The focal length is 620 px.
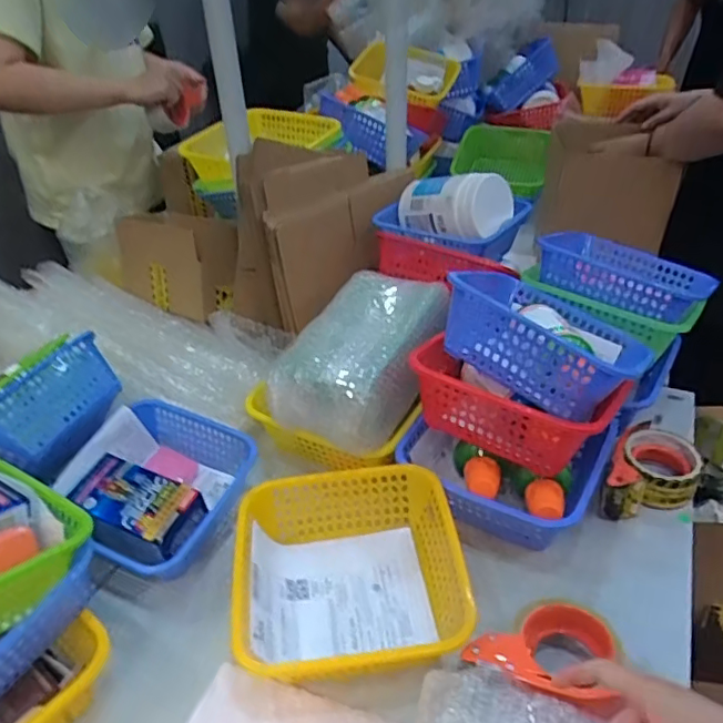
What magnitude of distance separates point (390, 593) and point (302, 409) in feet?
0.746

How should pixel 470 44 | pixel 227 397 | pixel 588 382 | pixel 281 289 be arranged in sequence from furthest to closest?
pixel 470 44 → pixel 281 289 → pixel 227 397 → pixel 588 382

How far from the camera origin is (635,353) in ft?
2.537

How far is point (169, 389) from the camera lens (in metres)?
0.852

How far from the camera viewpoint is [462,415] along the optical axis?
69.2cm

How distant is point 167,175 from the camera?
149.9 centimetres

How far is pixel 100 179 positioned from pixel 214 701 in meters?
1.243

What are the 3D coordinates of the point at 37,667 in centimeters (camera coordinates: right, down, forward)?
(-29.2, 27.5, 56.2)

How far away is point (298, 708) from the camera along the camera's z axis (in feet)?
1.918

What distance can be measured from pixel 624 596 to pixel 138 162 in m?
1.335

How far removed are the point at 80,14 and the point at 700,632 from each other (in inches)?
69.09

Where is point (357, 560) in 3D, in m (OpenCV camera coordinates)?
(-0.004, 0.226, 0.707)

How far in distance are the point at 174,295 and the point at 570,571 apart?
2.551 feet

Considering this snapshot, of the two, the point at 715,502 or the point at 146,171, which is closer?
the point at 715,502

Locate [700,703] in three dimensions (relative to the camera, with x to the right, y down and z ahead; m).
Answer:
(0.212, 0.214, 0.391)

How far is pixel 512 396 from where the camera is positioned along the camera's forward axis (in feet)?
2.225

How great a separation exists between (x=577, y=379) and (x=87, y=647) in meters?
0.531

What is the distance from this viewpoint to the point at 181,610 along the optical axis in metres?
0.675

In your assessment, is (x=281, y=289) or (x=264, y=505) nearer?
(x=264, y=505)

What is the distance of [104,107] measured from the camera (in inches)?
53.26

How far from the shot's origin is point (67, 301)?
3.265 feet

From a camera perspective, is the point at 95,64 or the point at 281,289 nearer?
the point at 281,289

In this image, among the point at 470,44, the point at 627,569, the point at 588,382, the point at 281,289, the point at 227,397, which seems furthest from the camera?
the point at 470,44
